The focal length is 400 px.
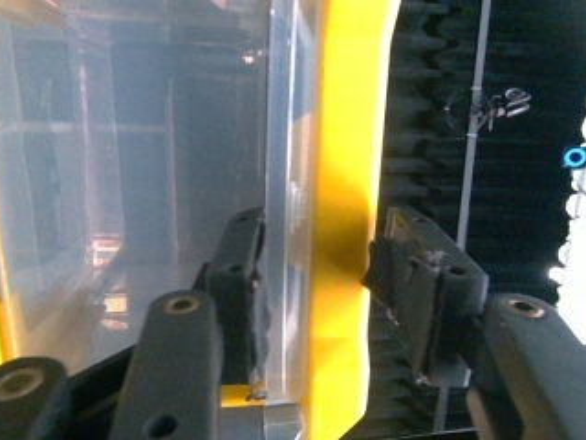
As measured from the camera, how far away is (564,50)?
1895 millimetres

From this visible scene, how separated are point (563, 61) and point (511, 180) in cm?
59.9

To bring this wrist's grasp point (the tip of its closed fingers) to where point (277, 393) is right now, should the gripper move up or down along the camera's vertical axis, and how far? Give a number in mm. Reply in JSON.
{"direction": "down", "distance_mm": 35}

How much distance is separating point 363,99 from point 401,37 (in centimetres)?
201.1

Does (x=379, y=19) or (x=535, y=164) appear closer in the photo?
(x=379, y=19)

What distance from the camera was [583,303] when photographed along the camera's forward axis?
1.84 metres

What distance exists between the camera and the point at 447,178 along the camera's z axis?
1.98 metres

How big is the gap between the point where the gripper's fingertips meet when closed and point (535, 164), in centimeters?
225.2

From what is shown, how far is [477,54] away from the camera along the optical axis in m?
1.88

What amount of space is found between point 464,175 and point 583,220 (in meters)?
0.55

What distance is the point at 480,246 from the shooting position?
205.1 centimetres

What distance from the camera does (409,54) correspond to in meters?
1.88

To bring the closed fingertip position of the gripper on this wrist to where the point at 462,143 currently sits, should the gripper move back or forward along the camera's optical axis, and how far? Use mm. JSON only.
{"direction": "forward", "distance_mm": 1846}

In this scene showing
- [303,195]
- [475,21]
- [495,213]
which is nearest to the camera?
[303,195]

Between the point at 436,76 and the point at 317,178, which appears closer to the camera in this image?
the point at 317,178

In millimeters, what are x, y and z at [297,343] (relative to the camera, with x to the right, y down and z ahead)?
(1, 30, 97)

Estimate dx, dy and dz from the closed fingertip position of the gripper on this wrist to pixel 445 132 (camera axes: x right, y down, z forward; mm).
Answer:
(735, -430, 1830)

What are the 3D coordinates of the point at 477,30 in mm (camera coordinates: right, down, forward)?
(868, -897, 1881)

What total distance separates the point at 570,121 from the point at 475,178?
1.725 ft

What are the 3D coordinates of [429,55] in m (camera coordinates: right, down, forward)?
(0.645, -0.778, 1.889)

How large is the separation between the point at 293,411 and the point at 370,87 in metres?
0.09

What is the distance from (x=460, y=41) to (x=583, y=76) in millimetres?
620

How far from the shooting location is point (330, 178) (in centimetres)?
10.1

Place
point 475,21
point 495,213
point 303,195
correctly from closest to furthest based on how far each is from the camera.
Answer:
point 303,195 → point 475,21 → point 495,213

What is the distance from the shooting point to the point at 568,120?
6.372 ft

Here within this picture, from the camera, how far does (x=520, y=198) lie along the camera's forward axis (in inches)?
79.64

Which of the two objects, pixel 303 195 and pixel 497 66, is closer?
pixel 303 195
